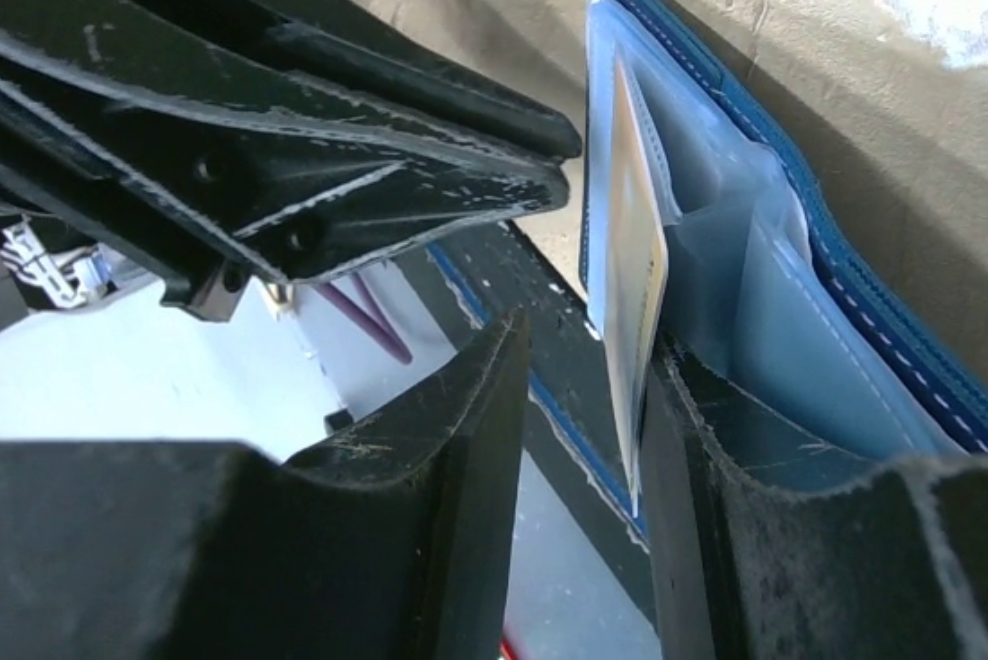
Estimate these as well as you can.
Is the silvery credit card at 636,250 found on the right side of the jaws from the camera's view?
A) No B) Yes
B)
